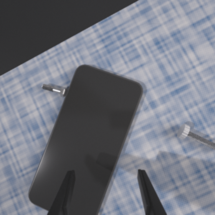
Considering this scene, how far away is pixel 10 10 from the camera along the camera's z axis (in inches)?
7.54

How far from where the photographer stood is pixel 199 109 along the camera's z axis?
160 millimetres

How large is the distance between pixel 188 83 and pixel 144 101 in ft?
0.155

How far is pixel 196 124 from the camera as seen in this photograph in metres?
0.160

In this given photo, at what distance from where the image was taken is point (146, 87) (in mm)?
167

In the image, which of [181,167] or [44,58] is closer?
[181,167]

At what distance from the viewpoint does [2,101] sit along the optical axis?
18.4cm

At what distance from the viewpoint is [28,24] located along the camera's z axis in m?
0.188

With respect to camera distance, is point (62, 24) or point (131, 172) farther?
point (62, 24)

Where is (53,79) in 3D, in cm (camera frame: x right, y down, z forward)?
(-5.9, -3.2, 17.9)

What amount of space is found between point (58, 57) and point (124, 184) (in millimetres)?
153

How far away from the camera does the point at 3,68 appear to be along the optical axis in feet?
0.614

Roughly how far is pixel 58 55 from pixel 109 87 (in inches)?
2.76

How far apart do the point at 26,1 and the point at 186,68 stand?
0.647 feet

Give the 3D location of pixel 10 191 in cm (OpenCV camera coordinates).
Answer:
(-10.5, 9.1, 17.5)

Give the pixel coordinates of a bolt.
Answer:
(186, 133)

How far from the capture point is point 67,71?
0.583ft

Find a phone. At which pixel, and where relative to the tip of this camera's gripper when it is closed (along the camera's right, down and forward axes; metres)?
(86, 139), offset (-0.020, -0.023, 0.028)

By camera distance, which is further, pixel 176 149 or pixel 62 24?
pixel 62 24
